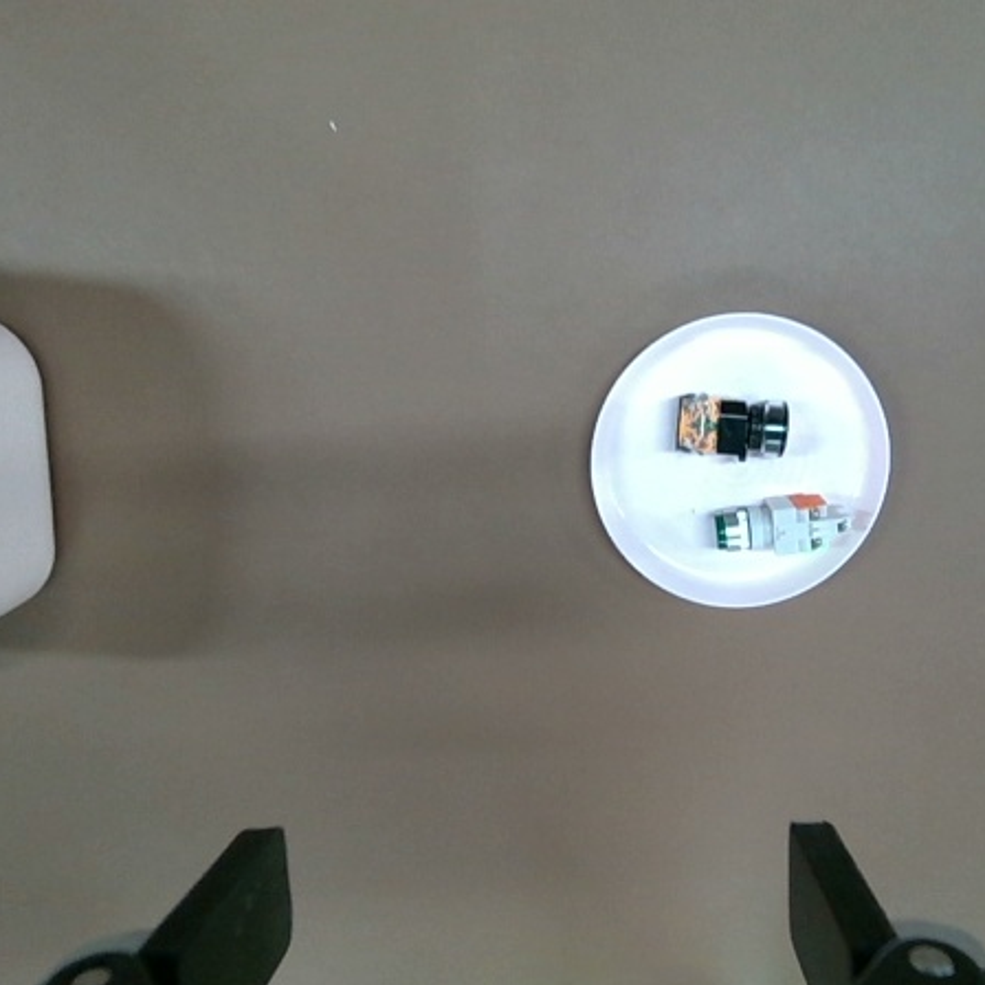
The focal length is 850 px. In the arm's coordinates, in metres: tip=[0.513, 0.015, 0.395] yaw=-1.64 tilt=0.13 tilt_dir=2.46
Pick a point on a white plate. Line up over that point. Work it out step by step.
White plate: at (660, 493)
Where the gripper would land: (617, 486)
Gap right in the picture ≈ 0.027 m
Gap up in the picture ≈ -0.005 m
Picture right, in the arm's axes = (cos(yaw), sin(yaw)) = (cos(-1.64), sin(-1.64)) = (-0.069, -0.998)
Picture up, in the arm's axes = (-sin(yaw), cos(yaw)) = (0.998, -0.069)
Move = gap right * picture right + gap up * picture up = 0.027 * (-0.069, -0.998) + (-0.005) * (0.998, -0.069) = (-0.007, -0.027) m
New position = tip + move = (0.513, 0.015) + (-0.007, -0.027) = (0.506, -0.012) m
Length of the move = sqrt((-0.007)^2 + (-0.027)^2) = 0.028 m
Lined up before the move (within 0.02 m)? 0.028 >= 0.02, so no
